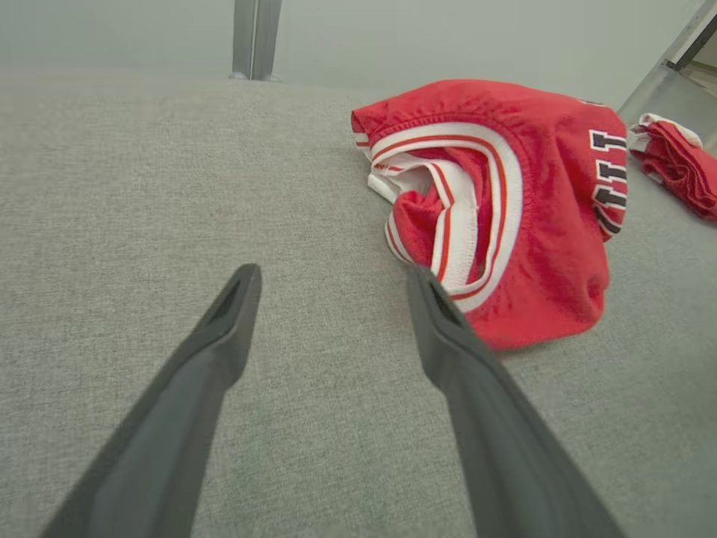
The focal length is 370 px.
Would you say point (668, 28) or point (374, 113) is farther from the camera?
[a] point (374, 113)
[b] point (668, 28)
Answer: [b]
Point (17, 332) and point (668, 28): distance?
[a] 1.277 meters
[b] 0.633 meters
[c] 0.155 meters
[d] 0.314 meters
Answer: [a]
How far does the camera sit from point (403, 69)?
[a] 1.171 meters
[b] 0.736 meters
Answer: [b]
Based on this photo, what's the distance between point (177, 83) and point (374, 113)?
[a] 0.200 meters
[b] 0.383 meters
[c] 0.732 meters
Answer: [a]
Could you check if point (177, 83) is closer to the camera than 0.23 meters?
[a] Yes
[b] No
Answer: [b]
Distance of point (573, 383) from camera < 0.5 meters?
[a] Yes
[b] No
Answer: [a]
